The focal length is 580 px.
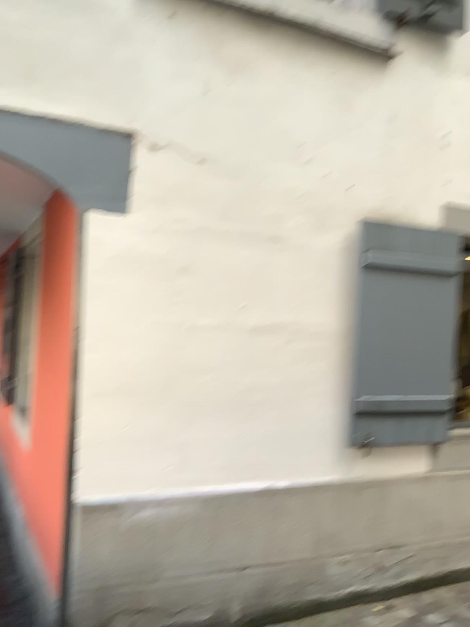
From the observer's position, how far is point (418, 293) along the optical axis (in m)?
3.30

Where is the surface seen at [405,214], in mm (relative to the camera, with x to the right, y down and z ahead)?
(974, -563, 3336)

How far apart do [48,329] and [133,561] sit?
1.10 m

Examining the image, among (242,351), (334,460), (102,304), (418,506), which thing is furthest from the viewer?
(418,506)

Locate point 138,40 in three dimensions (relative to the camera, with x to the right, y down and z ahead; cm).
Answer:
(-44, -125, 266)

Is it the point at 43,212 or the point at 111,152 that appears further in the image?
the point at 43,212

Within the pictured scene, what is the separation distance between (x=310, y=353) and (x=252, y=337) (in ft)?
1.15

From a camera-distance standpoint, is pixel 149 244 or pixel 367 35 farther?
pixel 367 35

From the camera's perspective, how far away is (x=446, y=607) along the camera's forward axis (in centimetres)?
314

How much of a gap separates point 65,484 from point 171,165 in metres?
1.52

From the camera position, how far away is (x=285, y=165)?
3.00 metres

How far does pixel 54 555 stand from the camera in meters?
2.50

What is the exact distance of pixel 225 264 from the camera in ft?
9.40

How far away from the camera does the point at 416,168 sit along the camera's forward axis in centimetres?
337

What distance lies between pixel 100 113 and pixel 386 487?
2.44 m

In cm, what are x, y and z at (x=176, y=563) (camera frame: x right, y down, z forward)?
(-27, 116, 269)

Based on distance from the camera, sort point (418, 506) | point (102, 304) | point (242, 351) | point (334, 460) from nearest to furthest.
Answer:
point (102, 304), point (242, 351), point (334, 460), point (418, 506)

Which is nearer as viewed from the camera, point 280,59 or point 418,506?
point 280,59

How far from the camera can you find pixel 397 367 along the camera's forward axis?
3245mm

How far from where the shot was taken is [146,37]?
2675mm

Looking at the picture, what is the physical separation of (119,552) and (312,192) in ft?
6.54

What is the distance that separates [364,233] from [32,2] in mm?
1922

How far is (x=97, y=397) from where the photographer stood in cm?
257
